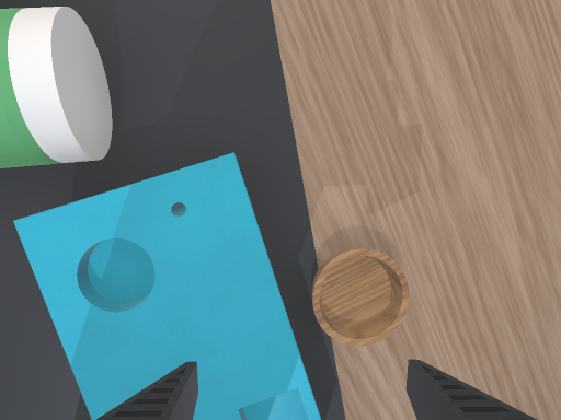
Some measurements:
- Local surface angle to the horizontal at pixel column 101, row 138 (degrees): 90 deg
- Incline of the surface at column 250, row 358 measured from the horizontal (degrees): 0 deg
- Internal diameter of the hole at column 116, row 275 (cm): 3.1 centimetres
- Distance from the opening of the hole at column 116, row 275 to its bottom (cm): 1.1 centimetres
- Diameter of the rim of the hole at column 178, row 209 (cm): 0.6 centimetres
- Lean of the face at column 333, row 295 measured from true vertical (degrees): 90 deg
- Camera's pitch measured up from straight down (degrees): 8 deg
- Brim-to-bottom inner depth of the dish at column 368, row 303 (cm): 1.2 centimetres
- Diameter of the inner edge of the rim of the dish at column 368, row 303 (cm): 4.7 centimetres
